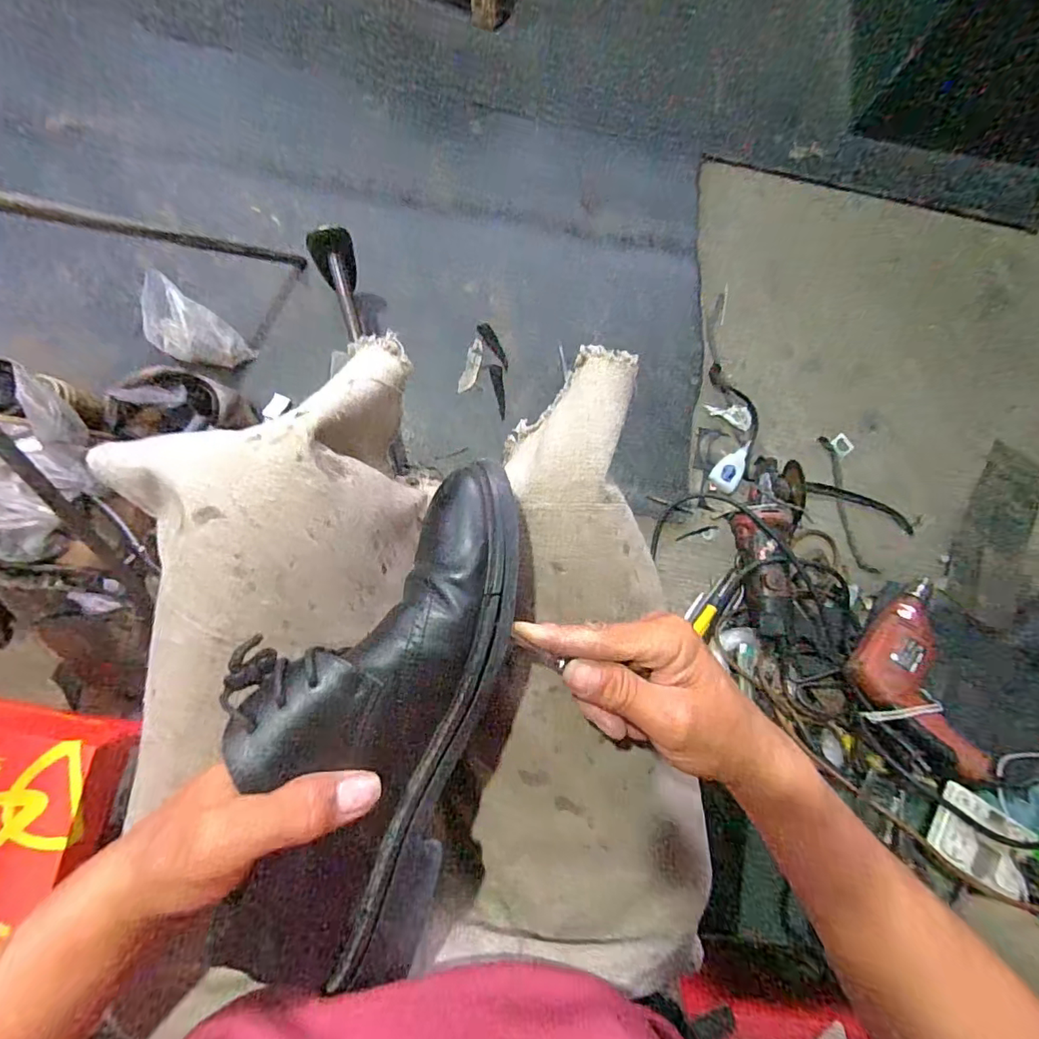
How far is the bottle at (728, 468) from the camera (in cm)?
82.2
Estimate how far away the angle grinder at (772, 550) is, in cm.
79.3
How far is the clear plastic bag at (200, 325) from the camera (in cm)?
69.7
